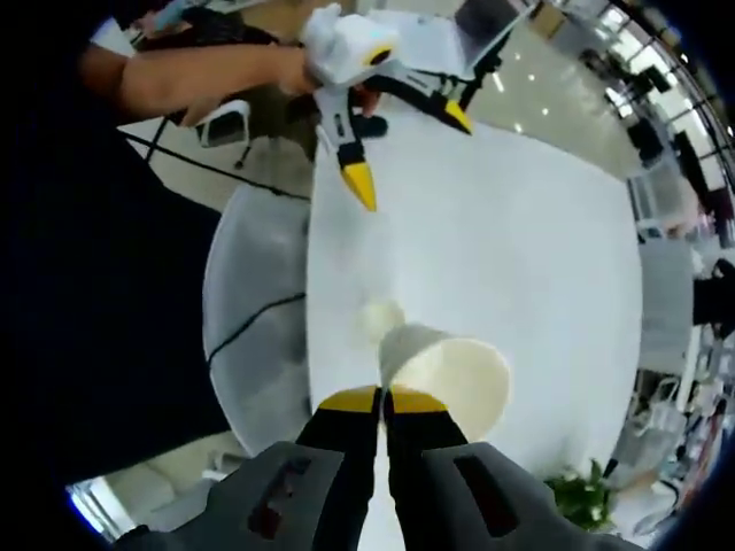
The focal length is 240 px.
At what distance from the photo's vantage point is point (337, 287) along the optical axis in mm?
445

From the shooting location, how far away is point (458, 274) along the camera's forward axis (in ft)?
1.533

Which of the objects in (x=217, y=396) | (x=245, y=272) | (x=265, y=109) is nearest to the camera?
(x=217, y=396)

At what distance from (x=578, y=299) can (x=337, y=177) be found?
26.58 inches

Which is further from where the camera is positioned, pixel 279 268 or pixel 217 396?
pixel 279 268

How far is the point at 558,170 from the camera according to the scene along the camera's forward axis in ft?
1.723

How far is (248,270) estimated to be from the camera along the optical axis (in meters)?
0.350

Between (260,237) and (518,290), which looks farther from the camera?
(518,290)

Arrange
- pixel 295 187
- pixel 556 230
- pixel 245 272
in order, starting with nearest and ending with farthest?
pixel 245 272, pixel 556 230, pixel 295 187

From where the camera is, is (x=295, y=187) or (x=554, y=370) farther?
(x=295, y=187)

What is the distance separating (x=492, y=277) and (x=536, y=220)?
207mm

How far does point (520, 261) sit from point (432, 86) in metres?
0.419

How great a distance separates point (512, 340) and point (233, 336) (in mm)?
539

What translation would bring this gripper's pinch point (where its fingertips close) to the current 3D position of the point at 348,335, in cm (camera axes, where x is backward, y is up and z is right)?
(-31.2, -4.9, -7.0)

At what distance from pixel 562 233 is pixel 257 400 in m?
0.778

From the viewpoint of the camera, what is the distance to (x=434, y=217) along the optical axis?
47.3cm

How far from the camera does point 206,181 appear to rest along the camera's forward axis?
113.1cm

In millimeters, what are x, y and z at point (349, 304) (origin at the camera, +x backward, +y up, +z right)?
(-444, -47, -56)

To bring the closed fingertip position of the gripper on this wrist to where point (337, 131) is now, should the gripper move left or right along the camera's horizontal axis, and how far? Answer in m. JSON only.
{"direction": "left", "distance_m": 0.051}

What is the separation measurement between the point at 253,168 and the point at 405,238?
1171mm

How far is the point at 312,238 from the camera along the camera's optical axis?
0.448m

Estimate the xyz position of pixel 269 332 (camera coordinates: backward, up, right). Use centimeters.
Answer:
(-39.4, -9.5, -19.7)

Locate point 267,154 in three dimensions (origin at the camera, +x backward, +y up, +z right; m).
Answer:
(-1.156, 0.718, -0.650)

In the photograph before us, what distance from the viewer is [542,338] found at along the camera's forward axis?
1.556 feet

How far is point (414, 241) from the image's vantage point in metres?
0.465

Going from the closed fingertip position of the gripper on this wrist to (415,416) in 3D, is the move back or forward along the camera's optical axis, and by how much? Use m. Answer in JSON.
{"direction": "back", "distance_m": 0.043}

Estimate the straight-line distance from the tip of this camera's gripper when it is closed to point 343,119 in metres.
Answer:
0.217
